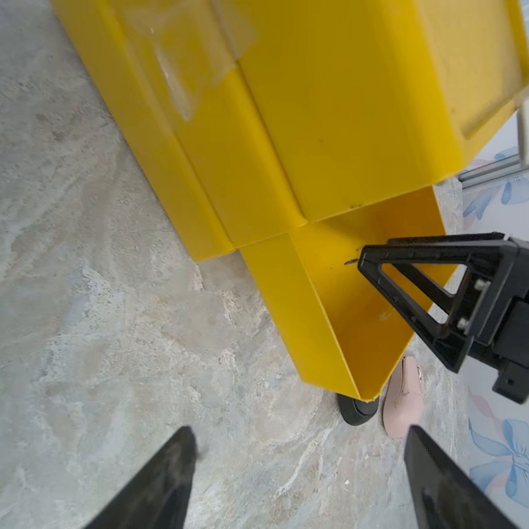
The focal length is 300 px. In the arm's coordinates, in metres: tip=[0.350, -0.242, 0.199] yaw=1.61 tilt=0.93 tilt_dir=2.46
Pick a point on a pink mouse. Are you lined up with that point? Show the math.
Pink mouse: pixel (401, 402)
Going straight down, the gripper lands at: (148, 370)
Gap right in the image: about 0.328 m
Gap up in the image: about -0.070 m
Image right, in the arm's axes = (cos(yaw), sin(yaw)) = (cos(1.61), sin(1.61)) = (-0.039, 0.999)
Image up, in the arm's axes = (-sin(yaw), cos(yaw)) = (-0.999, -0.039)
Move = gap right * image right + gap up * image up = 0.328 * (-0.039, 0.999) + (-0.070) * (-0.999, -0.039) = (0.057, 0.330) m
New position = tip + move = (0.350, -0.242) + (0.057, 0.330) = (0.407, 0.088) m
Distance to move = sqrt(0.057^2 + 0.330^2) = 0.335 m
Lined up (within 0.02 m)? 0.335 >= 0.02, so no
